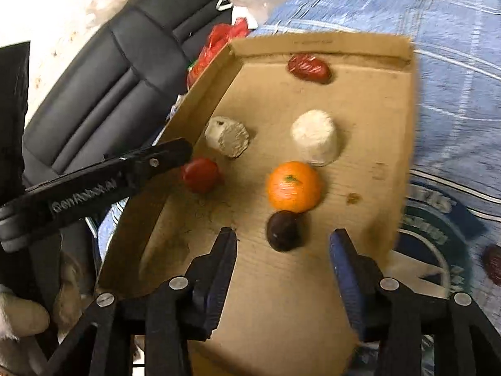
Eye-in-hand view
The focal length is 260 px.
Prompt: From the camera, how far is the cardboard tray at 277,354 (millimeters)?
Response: 138mm

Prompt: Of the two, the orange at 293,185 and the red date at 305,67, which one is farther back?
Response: the red date

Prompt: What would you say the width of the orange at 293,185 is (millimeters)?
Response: 37mm

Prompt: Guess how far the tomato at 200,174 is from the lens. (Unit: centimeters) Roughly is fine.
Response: 20cm

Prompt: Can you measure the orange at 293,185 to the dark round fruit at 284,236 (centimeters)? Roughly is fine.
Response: 3cm

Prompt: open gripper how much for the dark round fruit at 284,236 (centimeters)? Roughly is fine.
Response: 2cm

